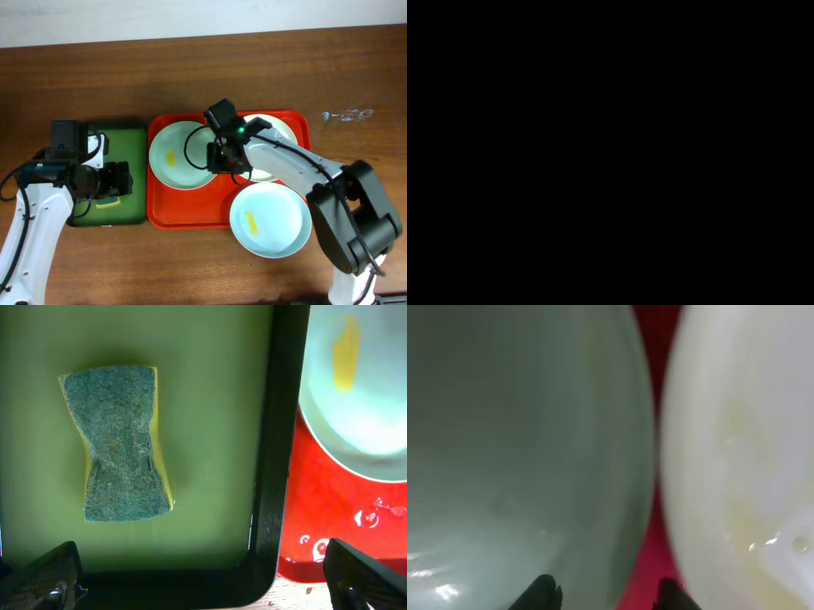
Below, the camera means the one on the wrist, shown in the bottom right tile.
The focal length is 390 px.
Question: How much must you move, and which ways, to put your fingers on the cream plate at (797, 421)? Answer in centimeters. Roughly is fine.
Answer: 5 cm to the right, 4 cm up, 3 cm forward.

